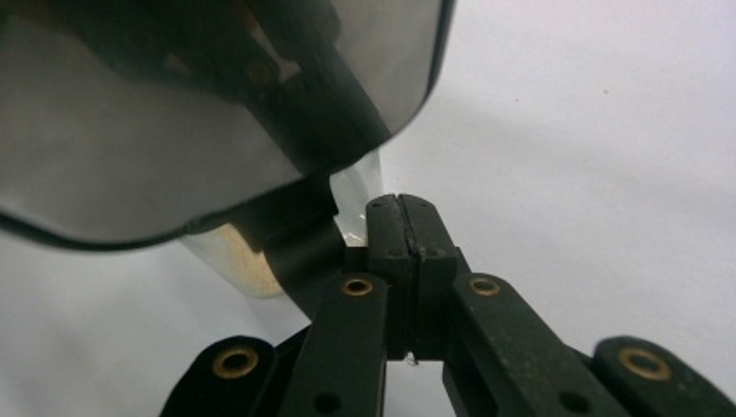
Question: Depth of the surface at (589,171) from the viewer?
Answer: 16.7 centimeters.

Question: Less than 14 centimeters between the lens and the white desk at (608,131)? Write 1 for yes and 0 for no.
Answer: 0

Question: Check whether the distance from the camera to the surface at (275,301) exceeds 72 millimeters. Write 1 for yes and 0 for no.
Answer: 1

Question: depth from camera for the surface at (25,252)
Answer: 20.4 centimeters.

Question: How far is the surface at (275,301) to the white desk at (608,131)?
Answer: 17.1 centimeters.

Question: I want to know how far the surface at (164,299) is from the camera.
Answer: 17.4 centimeters.

